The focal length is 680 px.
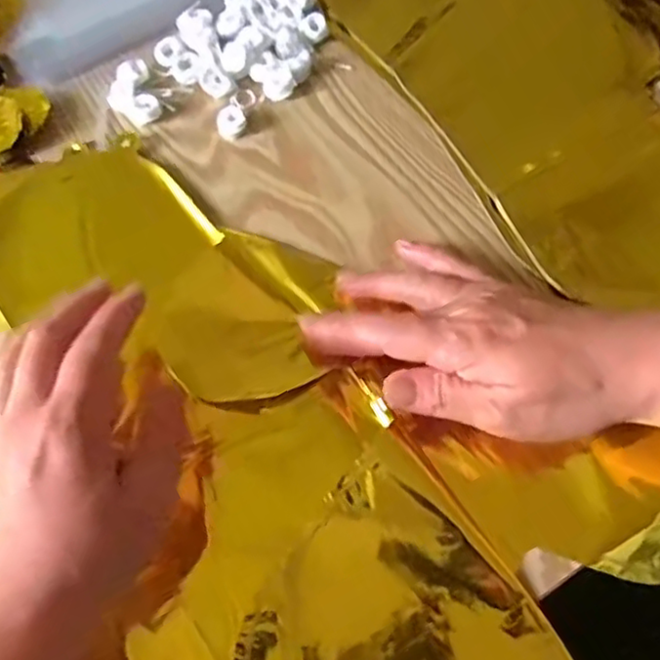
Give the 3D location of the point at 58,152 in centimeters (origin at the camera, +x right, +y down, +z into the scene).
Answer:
(-17.2, -11.2, 42.8)

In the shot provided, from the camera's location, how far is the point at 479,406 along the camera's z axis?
29.6 centimetres

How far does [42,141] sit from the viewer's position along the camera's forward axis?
0.431 m

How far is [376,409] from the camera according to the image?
13.05 inches

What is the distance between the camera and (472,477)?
1.041 feet

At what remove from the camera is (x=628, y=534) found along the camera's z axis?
11.97 inches

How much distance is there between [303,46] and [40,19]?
0.607 ft

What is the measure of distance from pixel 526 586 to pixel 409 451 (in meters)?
0.077

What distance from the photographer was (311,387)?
34.8cm

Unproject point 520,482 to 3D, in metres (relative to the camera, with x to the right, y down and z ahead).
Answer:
(0.089, 0.071, 0.315)

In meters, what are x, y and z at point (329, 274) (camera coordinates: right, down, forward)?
(0.000, -0.031, 0.378)

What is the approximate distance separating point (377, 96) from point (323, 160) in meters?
0.062

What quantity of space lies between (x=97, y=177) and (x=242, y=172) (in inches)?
3.47

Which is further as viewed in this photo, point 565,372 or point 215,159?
point 215,159

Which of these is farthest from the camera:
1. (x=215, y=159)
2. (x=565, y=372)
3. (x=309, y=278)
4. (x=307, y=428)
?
(x=215, y=159)

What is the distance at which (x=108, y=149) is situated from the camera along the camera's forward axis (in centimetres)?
42.0

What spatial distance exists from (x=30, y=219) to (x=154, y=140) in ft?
0.296

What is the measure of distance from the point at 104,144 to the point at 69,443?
0.234 meters

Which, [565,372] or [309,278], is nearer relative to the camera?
[565,372]

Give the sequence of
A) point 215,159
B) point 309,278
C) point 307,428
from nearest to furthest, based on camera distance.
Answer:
1. point 307,428
2. point 309,278
3. point 215,159

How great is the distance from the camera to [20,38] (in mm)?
464

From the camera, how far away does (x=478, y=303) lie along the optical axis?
0.309 m

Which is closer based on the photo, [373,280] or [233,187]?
[373,280]
